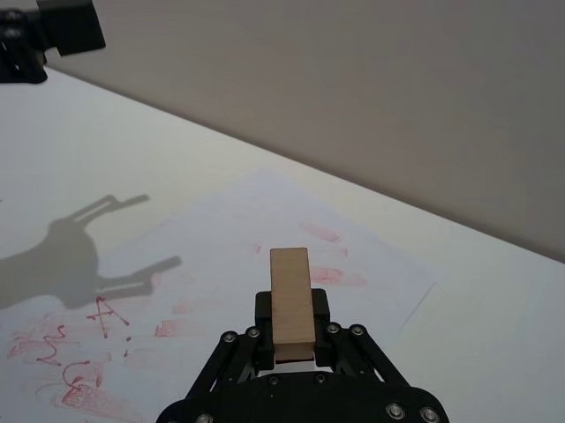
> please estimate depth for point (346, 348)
Approximately 13.9cm
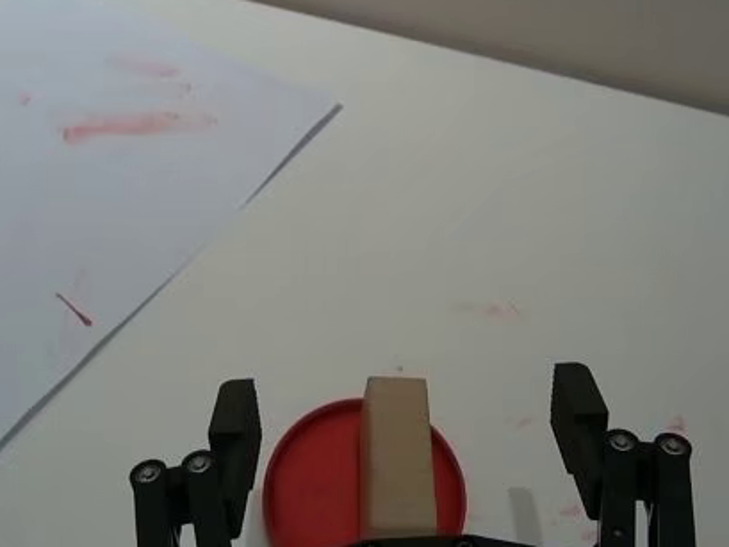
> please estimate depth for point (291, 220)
Approximately 31.4cm
